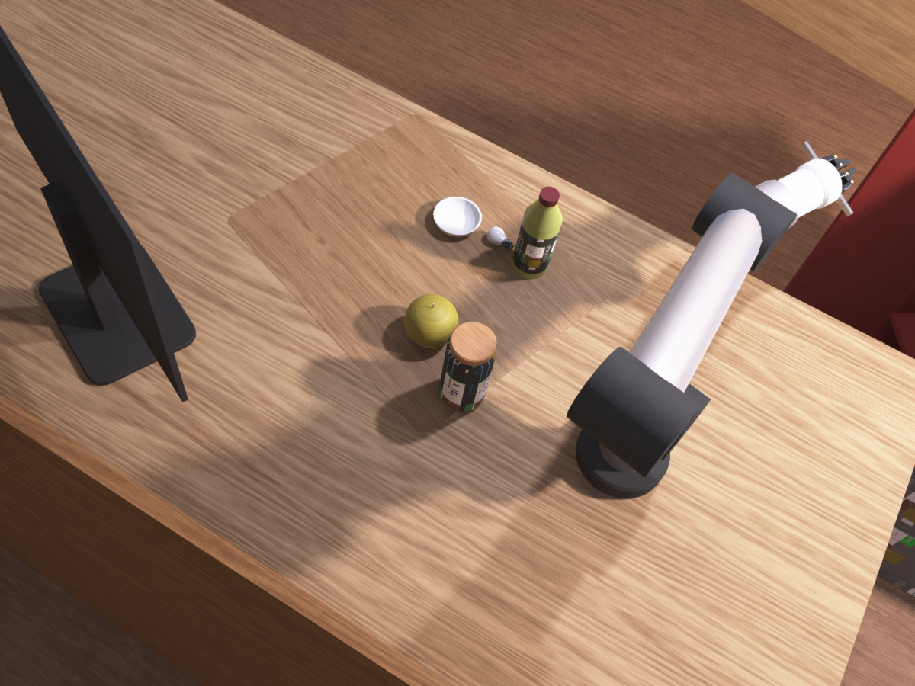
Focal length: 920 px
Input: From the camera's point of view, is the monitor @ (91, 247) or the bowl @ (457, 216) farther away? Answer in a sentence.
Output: The bowl is further.
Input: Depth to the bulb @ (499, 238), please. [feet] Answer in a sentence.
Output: I'd say 5.0 ft.
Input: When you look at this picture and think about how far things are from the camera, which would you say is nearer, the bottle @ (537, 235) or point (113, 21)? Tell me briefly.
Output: The bottle @ (537, 235), it seems.
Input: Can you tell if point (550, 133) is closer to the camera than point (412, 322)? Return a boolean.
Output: false
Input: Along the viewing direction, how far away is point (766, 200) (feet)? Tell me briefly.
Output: Estimated at 4.4 ft.
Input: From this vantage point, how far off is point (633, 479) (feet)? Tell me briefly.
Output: 4.3 ft.
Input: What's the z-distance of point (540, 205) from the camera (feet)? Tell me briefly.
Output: Depth: 4.6 ft.
